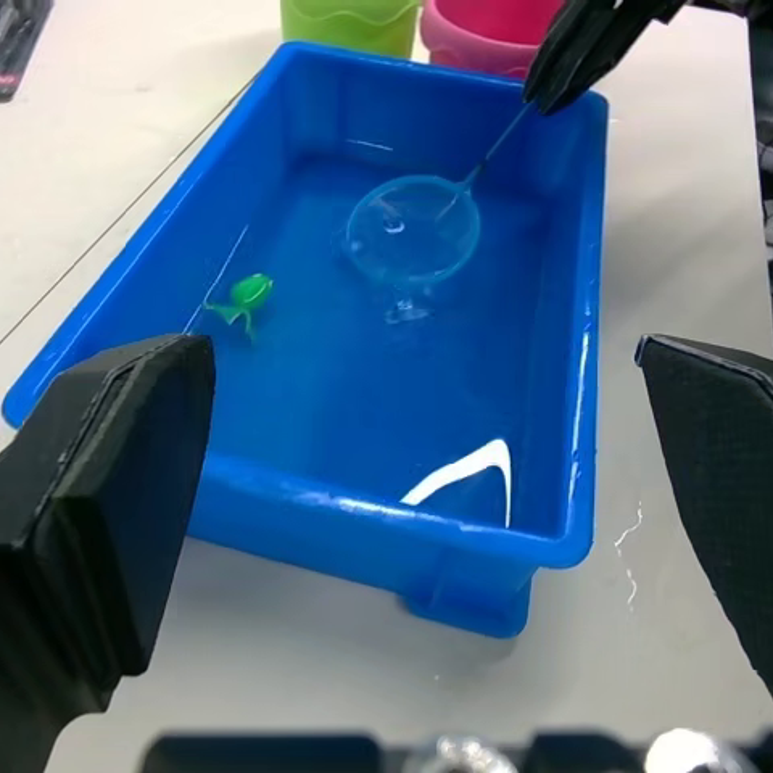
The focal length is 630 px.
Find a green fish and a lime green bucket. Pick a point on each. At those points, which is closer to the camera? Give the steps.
Green fish: pixel (248, 293), depth ≈ 30.6 cm
Lime green bucket: pixel (363, 24), depth ≈ 37.7 cm
Compare the depths: 30.6 < 37.7
Closer to the camera: green fish
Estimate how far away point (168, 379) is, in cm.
7.5
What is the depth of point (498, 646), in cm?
23.3
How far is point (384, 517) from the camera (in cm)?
19.0
